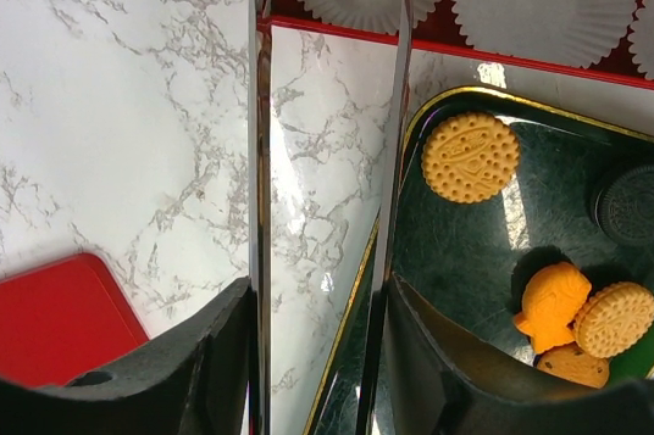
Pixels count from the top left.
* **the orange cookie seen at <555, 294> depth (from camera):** 260mm
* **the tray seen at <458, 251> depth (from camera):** 276mm
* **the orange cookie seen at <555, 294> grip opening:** 31mm
